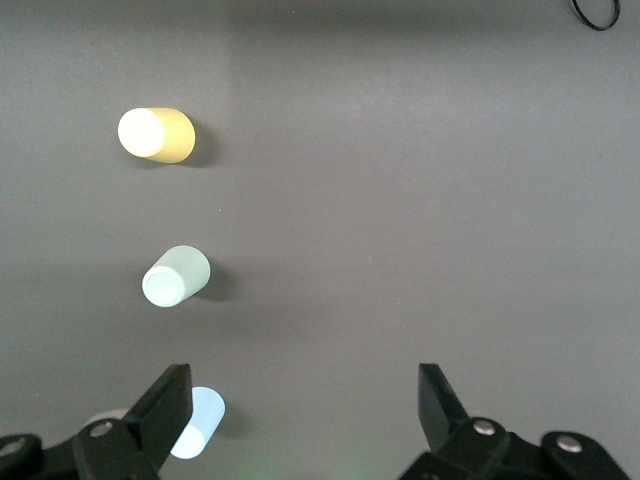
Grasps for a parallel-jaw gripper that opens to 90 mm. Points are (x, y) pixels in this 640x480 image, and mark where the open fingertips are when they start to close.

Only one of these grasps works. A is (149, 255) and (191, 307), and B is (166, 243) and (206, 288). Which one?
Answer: A

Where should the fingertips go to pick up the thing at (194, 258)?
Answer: [[152, 257], [195, 300]]

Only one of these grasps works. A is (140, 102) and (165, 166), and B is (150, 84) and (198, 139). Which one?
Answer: A

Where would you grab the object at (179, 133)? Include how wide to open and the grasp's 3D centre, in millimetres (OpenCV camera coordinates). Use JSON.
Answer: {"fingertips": [[155, 167], [156, 101]], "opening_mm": 81, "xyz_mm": [-210, -134, 484]}

